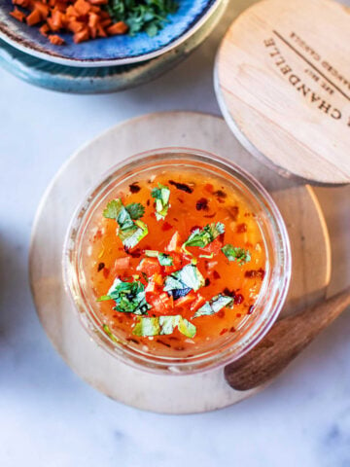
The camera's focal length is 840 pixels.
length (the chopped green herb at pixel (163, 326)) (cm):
2
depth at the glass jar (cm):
33
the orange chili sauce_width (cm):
7
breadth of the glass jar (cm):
9
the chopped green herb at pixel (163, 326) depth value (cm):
31
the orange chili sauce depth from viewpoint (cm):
32
